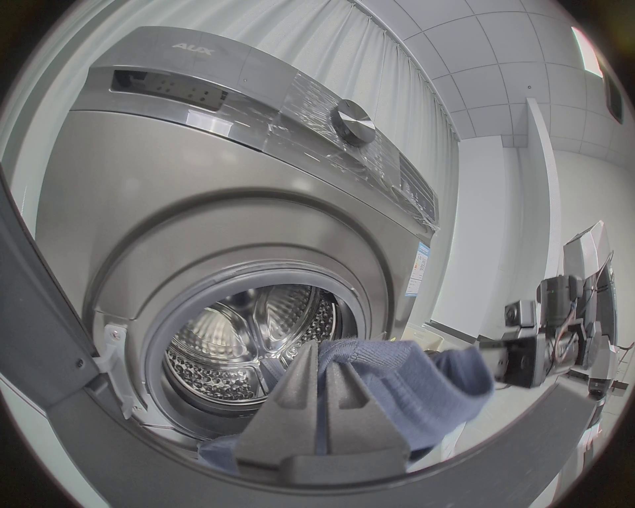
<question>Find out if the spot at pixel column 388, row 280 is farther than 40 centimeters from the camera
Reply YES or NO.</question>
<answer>NO</answer>
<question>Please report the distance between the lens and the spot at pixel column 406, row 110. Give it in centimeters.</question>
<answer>105.3 centimeters</answer>
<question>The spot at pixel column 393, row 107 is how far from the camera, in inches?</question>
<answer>37.9 inches</answer>
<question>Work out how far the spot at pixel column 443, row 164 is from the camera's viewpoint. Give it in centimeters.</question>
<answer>155.3 centimeters</answer>
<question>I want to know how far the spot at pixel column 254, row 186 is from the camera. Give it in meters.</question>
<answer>0.135 meters</answer>
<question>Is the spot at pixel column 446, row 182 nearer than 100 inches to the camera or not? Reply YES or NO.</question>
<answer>YES</answer>
